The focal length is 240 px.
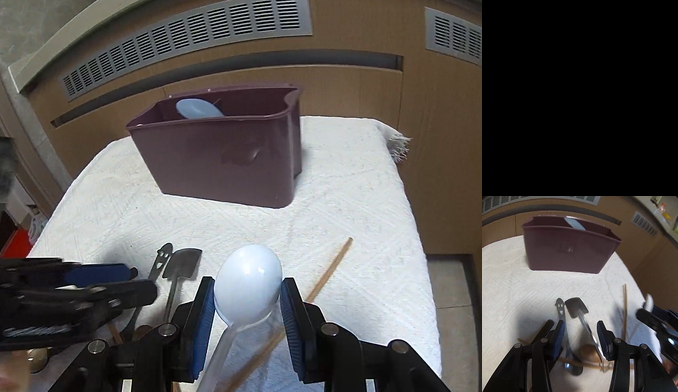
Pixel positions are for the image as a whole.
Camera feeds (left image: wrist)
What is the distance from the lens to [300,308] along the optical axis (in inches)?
3.50

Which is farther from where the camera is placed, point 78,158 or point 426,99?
point 78,158

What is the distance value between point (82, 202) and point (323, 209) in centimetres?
37.3

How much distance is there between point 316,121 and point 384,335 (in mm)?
338

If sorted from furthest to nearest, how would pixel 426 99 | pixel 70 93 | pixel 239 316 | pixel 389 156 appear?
pixel 70 93 > pixel 426 99 > pixel 389 156 > pixel 239 316

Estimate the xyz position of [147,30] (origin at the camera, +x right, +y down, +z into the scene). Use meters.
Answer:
(-0.172, -0.310, 0.342)

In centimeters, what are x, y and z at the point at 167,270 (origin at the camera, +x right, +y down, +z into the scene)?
(-7.1, 7.0, 21.5)

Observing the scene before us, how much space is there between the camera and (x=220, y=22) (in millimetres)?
318

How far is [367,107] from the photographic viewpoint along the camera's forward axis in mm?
356

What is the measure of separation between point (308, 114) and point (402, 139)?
0.598ft

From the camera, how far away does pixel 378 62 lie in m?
0.305

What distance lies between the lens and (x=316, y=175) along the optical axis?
0.895 feet

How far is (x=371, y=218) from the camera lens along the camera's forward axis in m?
0.211

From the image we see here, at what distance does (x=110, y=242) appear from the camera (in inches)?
10.22

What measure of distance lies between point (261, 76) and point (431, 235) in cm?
58.3

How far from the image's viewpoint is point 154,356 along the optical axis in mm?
60

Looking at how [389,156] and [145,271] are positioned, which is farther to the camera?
[389,156]
